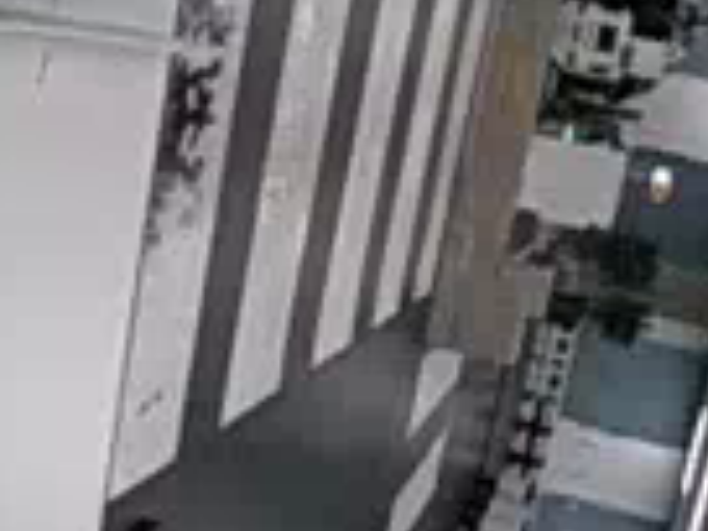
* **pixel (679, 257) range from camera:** 14.75 m
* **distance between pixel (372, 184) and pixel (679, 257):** 11.01 m
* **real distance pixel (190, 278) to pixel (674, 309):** 12.81 m
